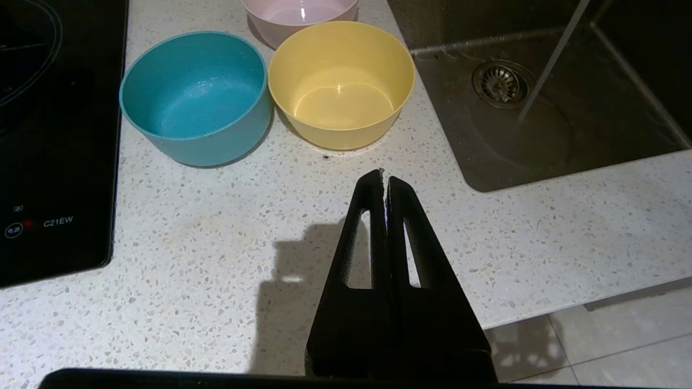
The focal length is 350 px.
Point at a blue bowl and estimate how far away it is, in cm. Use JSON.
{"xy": [197, 98], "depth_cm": 33.4}
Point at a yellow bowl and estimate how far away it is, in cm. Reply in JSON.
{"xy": [340, 84], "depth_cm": 34.0}
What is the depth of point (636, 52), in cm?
36.2
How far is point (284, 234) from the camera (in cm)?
27.9
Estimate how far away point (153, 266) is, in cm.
27.0
